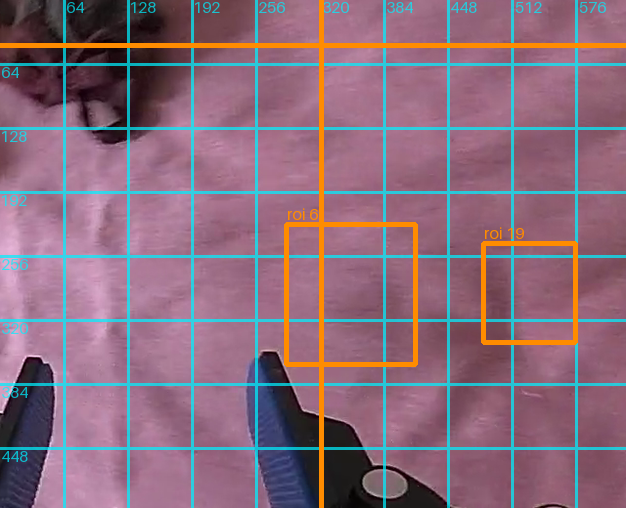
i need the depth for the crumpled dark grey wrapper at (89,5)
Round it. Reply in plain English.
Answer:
The z-distance from the camera to the crumpled dark grey wrapper at (89,5) is 26 centimetres.
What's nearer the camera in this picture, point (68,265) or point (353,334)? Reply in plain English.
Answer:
Between point (68,265) and point (353,334), the one closer to the camera is point (353,334).
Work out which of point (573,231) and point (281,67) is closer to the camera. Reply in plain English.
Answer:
In this photo, of point (573,231) and point (281,67), the one closer to the camera is point (573,231).
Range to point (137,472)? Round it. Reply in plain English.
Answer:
In this image, the depth of point (137,472) is roughly 26 centimetres.
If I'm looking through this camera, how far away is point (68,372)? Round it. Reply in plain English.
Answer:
The photo places point (68,372) at a depth of 28 centimetres.
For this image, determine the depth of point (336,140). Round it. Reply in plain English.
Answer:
Point (336,140) is at a depth of 26 centimetres.
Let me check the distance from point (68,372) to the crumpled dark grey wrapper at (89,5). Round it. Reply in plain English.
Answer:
The 3D distance between point (68,372) and the crumpled dark grey wrapper at (89,5) comes to 18 centimetres.
